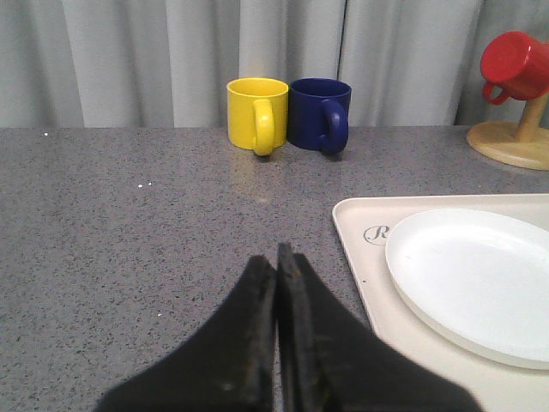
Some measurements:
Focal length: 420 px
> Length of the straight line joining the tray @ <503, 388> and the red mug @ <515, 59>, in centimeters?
approximately 38.9 centimeters
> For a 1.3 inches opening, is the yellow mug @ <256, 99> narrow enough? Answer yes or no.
no
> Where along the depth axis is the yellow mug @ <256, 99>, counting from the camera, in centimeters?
approximately 55.8 centimeters
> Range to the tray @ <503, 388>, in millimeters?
approximately 286 millimeters
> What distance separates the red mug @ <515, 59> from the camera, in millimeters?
approximately 509 millimeters
